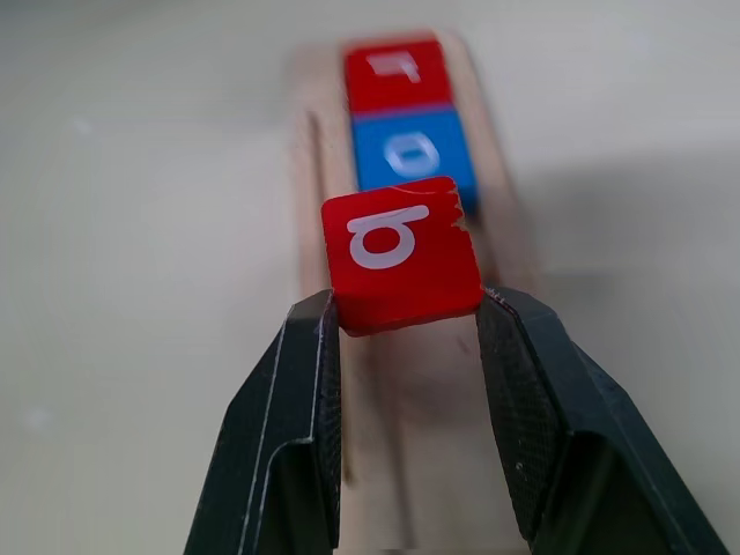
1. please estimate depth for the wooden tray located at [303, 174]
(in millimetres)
around 137 millimetres
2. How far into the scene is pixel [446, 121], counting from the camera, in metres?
around 0.133 metres
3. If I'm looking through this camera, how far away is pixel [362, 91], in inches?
around 5.5 inches
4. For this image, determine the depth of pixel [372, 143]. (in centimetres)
around 13.2 centimetres
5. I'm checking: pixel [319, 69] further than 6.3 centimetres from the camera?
yes
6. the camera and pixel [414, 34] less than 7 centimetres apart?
no
